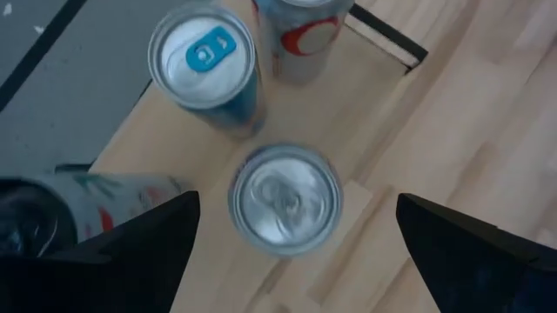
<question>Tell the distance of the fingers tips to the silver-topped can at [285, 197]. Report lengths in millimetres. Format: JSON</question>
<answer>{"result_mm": 35}</answer>
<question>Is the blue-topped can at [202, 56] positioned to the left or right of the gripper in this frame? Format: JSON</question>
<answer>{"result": "left"}</answer>
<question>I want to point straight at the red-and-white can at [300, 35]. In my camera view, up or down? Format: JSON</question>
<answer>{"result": "up"}</answer>
